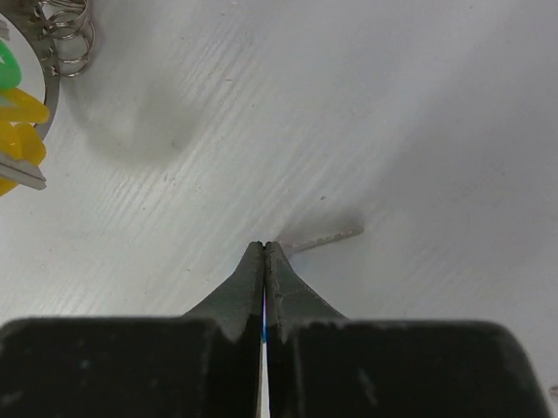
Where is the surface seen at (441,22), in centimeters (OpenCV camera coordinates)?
(6.4, -7.4, 15.0)

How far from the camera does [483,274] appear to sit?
16.9 cm

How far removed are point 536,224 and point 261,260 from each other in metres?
0.122

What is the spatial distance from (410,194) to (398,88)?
1.76 inches

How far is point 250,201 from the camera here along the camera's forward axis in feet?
0.559

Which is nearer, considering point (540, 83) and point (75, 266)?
point (540, 83)

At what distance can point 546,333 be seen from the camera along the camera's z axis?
0.564 feet

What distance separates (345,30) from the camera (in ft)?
0.504

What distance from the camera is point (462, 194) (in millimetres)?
163

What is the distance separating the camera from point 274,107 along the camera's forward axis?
0.162m

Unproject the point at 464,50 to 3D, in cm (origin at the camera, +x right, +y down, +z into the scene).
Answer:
(7.4, -6.3, 15.1)

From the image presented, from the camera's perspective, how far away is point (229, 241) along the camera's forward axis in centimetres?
17.5

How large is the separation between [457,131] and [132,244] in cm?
15.3

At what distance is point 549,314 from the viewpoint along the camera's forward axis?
0.170 meters

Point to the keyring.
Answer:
[53,88]

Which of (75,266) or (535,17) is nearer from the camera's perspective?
(535,17)

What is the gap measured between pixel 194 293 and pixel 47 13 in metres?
0.139

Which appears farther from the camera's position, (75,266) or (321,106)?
(75,266)
